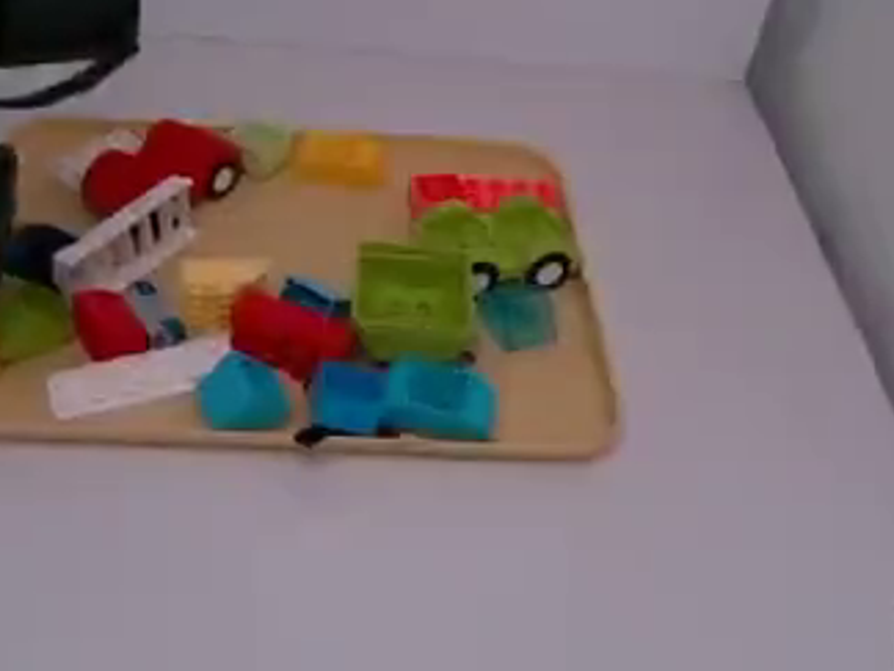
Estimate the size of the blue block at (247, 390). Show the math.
Physical size ≈ 4.3 cm
Endpoints: (197, 390), (282, 390)
Size in pixels = 282 - 197 = 85 px
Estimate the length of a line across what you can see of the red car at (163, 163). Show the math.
Physical size ≈ 9.9 cm
Endpoints: (83, 176), (242, 152)
Size in pixels = √((242 - 83)² + (176 - 152)²) = 161 px
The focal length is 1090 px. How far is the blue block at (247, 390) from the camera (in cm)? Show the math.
Depth = focal length · physical size / size in pixels = 1090 · 4.3 / 85 = 55.1 cm
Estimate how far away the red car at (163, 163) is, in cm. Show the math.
Depth = focal length · physical size / size in pixels = 1090 · 9.9 / 161 = 67.0 cm
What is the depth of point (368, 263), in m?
0.603
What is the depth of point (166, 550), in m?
0.497
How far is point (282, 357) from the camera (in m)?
0.572
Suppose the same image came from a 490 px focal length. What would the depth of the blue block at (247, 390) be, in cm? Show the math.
Depth = focal length · physical size / size in pixels = 490 · 4.3 / 85 = 24.8 cm
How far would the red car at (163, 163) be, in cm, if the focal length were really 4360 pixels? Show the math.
Depth = focal length · physical size / size in pixels = 4360 · 9.9 / 161 = 268.1 cm
